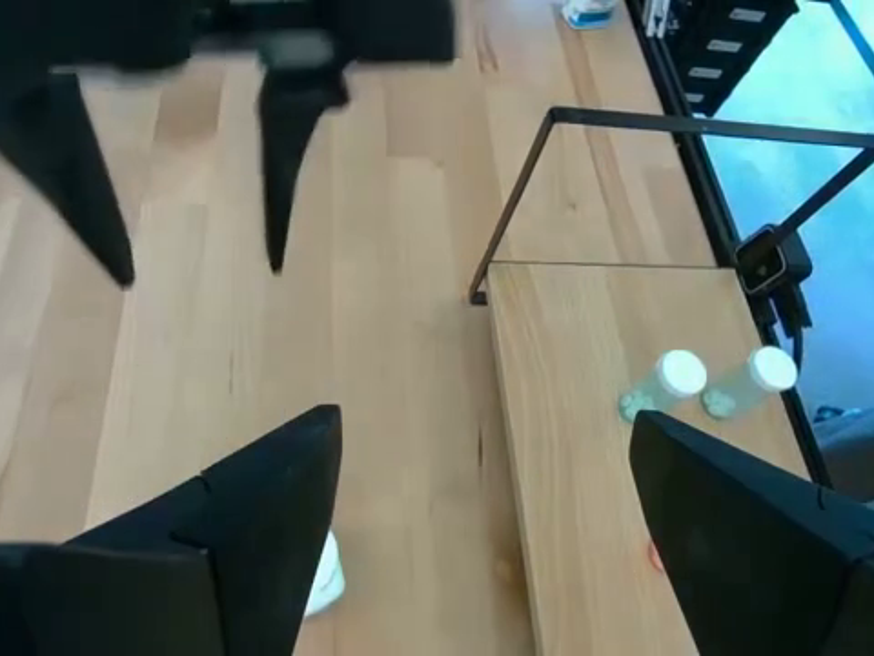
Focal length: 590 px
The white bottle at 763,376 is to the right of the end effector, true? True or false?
True
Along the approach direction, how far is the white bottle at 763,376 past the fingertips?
Around 0.209 meters
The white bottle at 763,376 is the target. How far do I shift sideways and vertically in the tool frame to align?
Right by 0.176 meters; down by 0.081 meters
